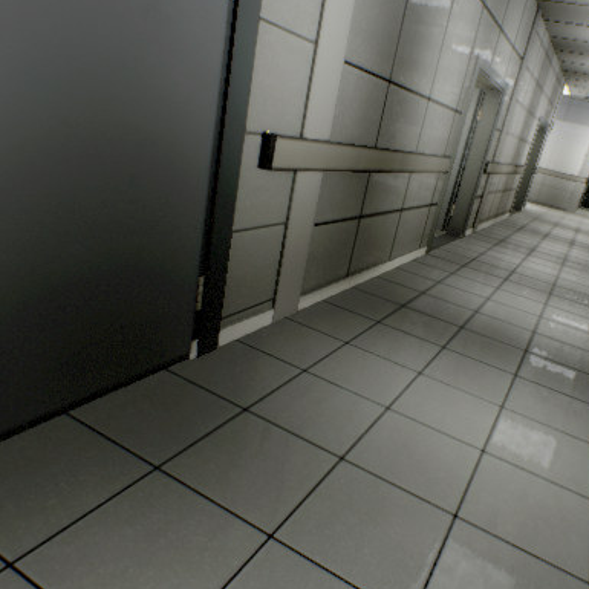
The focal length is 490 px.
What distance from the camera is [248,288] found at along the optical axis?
9.38 feet

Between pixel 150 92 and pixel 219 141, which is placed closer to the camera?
pixel 150 92

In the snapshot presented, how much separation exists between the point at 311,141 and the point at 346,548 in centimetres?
208

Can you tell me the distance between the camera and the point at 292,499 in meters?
1.78

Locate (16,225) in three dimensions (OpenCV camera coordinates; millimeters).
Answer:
(-836, -211, 1656)

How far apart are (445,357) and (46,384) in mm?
2209

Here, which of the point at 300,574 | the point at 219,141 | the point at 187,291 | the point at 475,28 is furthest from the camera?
the point at 475,28

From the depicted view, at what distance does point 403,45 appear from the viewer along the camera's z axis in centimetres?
346

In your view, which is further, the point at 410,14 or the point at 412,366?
the point at 410,14

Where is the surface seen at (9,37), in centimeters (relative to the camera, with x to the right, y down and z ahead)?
(-75, -70, 147)

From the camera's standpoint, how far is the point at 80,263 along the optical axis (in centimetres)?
189

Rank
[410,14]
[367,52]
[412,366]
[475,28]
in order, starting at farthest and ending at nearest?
[475,28]
[410,14]
[367,52]
[412,366]

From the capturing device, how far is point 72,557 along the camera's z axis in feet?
4.87

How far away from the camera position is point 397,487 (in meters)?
1.90

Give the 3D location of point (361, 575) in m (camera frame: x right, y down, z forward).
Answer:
(0.22, 0.88, 1.51)

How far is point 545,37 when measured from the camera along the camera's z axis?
7578 millimetres

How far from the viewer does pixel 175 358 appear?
8.21ft

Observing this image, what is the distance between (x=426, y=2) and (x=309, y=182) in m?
1.82

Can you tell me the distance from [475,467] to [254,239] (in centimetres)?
162

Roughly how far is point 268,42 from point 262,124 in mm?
366

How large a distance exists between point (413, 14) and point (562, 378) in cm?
276

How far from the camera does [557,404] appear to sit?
8.89 ft

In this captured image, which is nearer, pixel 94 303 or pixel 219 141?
pixel 94 303
